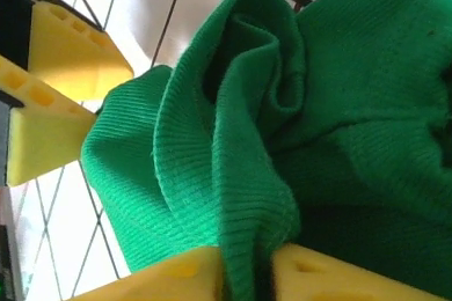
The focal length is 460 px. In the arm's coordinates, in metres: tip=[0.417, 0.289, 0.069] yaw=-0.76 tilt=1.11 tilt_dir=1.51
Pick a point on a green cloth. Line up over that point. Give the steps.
Green cloth: at (406, 126)
Where the gripper would land: (365, 261)
Gap right in the picture ≈ 0.019 m
Gap up in the picture ≈ 0.031 m
Picture right, in the arm's axes = (cos(yaw), sin(yaw)) = (cos(-0.76), sin(-0.76)) = (0.725, -0.689)
Picture up, in the arm's axes = (-sin(yaw), cos(yaw)) = (0.689, 0.725)
Move = gap right × picture right + gap up × picture up = 0.019 × (0.725, -0.689) + 0.031 × (0.689, 0.725) = (0.035, 0.009) m
Goal = tip + move = (0.417, 0.289) + (0.035, 0.009) = (0.452, 0.298) m
Distance to move = √(0.035² + 0.009²) = 0.036 m
Lined up to begin with (within 0.02 m)? 0.036 ≥ 0.02, so no
